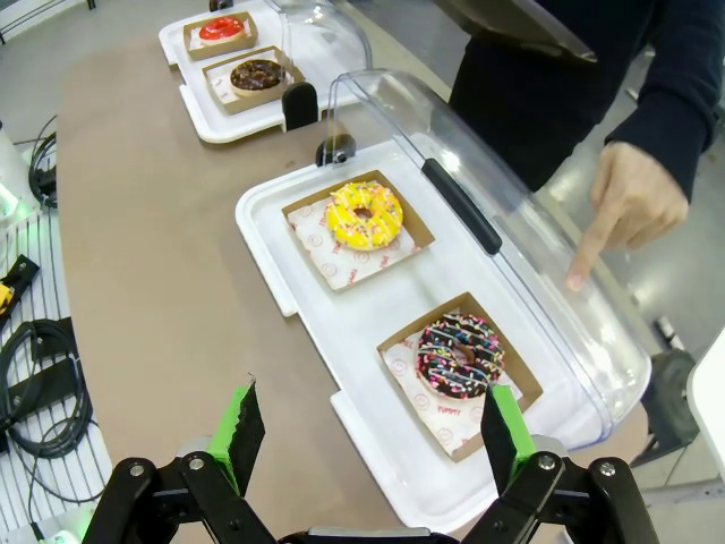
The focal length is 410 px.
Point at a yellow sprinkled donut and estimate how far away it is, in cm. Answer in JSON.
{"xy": [364, 210], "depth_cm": 49.9}
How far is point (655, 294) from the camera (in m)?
1.619
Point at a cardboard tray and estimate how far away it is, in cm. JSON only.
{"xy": [465, 303], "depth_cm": 45.6}
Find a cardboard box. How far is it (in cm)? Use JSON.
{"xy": [451, 419], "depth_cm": 41.6}
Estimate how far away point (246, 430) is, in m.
0.126
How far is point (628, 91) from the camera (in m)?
2.344
